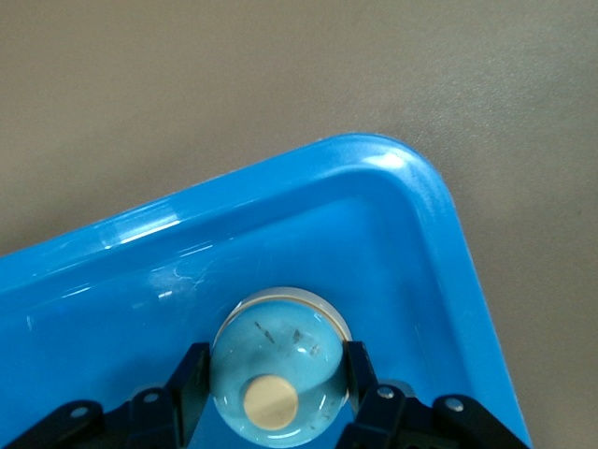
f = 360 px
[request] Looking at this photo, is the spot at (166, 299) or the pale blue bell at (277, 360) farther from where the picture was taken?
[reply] spot at (166, 299)
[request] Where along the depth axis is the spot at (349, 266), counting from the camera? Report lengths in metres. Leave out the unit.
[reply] 0.167
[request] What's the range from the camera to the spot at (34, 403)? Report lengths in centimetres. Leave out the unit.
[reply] 18.7
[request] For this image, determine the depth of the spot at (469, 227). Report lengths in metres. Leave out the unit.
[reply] 0.166
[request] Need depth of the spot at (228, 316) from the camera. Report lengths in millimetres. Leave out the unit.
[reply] 162
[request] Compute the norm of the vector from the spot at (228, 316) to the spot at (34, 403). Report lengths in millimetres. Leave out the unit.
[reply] 121
